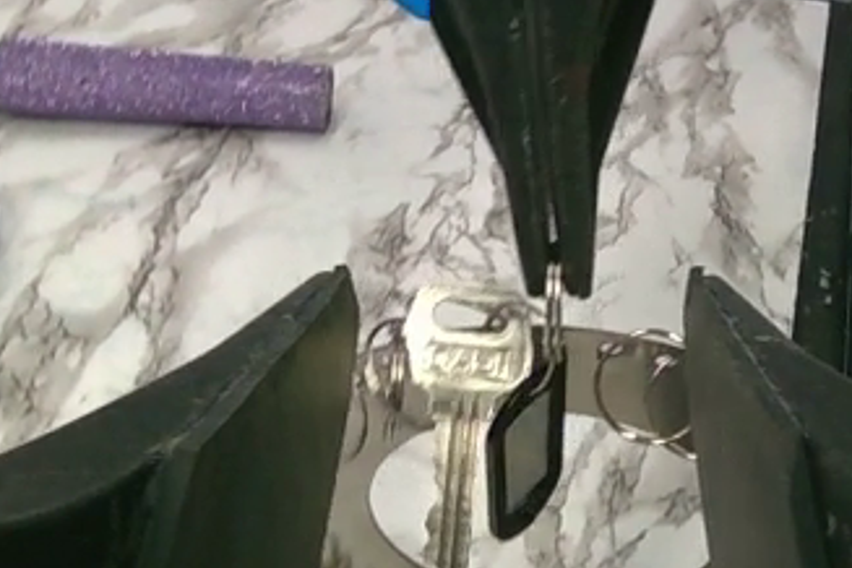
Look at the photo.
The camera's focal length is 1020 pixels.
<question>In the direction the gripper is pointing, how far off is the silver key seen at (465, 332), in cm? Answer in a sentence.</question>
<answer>In the gripper's forward direction, the gap from the tips to the silver key seen at (465, 332) measures 2 cm.</answer>
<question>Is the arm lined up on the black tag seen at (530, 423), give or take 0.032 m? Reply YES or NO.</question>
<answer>NO.</answer>
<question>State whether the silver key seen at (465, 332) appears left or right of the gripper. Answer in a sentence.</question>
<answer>With the gripper as reference, the silver key seen at (465, 332) sits to the left.</answer>
